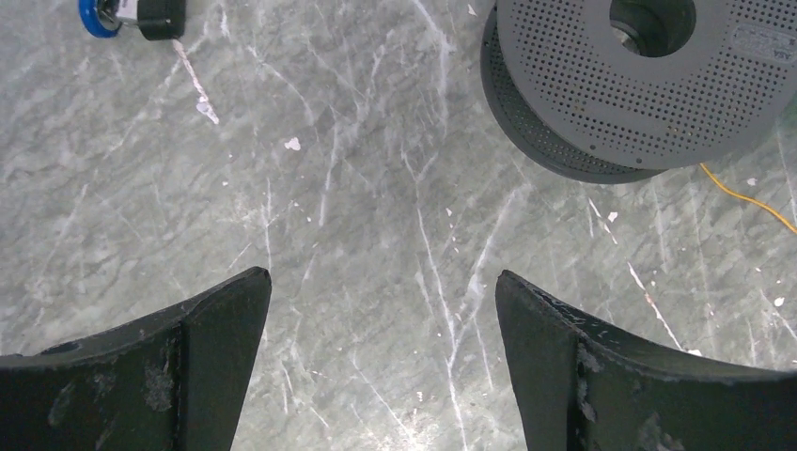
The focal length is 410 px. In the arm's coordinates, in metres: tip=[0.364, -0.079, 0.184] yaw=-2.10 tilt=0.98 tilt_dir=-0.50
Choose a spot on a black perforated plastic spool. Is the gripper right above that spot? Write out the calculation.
Black perforated plastic spool: pixel (532, 136)
Going straight down, the gripper lands at: (398, 270)
Offset right in the picture ≈ 0.105 m
Offset up in the picture ≈ 0.106 m
Picture right, in the arm's axes = (cos(yaw), sin(yaw)) = (cos(-2.10), sin(-2.10)) = (-0.505, -0.863)
Picture up, in the arm's axes = (-sin(yaw), cos(yaw)) = (0.863, -0.505)
Move = offset right × picture right + offset up × picture up = 0.105 × (-0.505, -0.863) + 0.106 × (0.863, -0.505) = (0.038, -0.144) m
New position = tip + move = (0.364, -0.079) + (0.038, -0.144) = (0.402, -0.223) m
Length of the move = √(0.038² + (-0.144)²) = 0.149 m
Lined up (within 0.02 m)? 0.149 ≥ 0.02, so no
